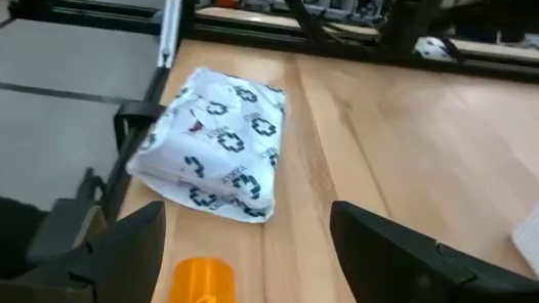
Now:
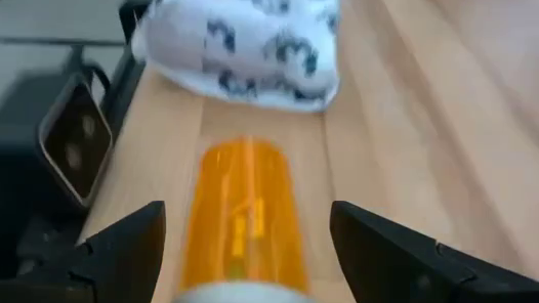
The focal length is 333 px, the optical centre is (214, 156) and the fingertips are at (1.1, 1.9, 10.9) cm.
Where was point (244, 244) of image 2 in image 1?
out of view
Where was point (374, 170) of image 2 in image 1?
[294, 272]
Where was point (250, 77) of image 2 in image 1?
[213, 193]
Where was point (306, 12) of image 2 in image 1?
[255, 151]
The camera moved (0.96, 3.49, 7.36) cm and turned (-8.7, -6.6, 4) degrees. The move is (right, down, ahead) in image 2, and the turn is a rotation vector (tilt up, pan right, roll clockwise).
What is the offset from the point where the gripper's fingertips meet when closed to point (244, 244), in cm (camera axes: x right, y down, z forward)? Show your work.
In image 1: out of view, so can't triangulate
Depth ≈ 9.9 cm
Right of the camera = (x - centre x) * depth / focal length = (244 - 214) * 9.9 / 333 = 0.9 cm
Down from the camera = (y - centre y) * depth / focal length = (244 - 156) * 9.9 / 333 = 2.6 cm
Offset = (right, down, depth) - fingertips = (0.9, 2.6, 9.9) - (1.1, 1.9, 10.9) = (-0.2, 0.7, -1.0) cm
Is that point where the fingertips would close? yes
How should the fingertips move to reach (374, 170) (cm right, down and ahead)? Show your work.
In image 1: (294, 272)
Lens distortion: small
Without the rotation = (294, 272) rotated by (8.7, 6.6, -4) degrees = (338, 214)
Disparity in y = 214 - 170 = 44 px
Pixels from centre = 214 - 156 = 58 px
Depth = (focal length * move down - pixels from centre * move ahead) / disparity = (333 * 3.49 - 58 * 7.36) / 44 = (1162.17 - 426.88) / 44 = 735.29 / 44 = 16.7 cm
Right of the camera = (x - centre x) * depth / focal length = (374 - 214) * 16.7 / 333 = 8.0 cm
Down from the camera = (y - centre y) * depth / focal length = (170 - 156) * 16.7 / 333 = 0.7 cm
Offset = (right, down, depth) - fingertips = (8.0, 0.7, 16.7) - (1.1, 1.9, 10.9) = (6.9, -1.2, 5.8) cm
Is that point where the fingertips would close? no
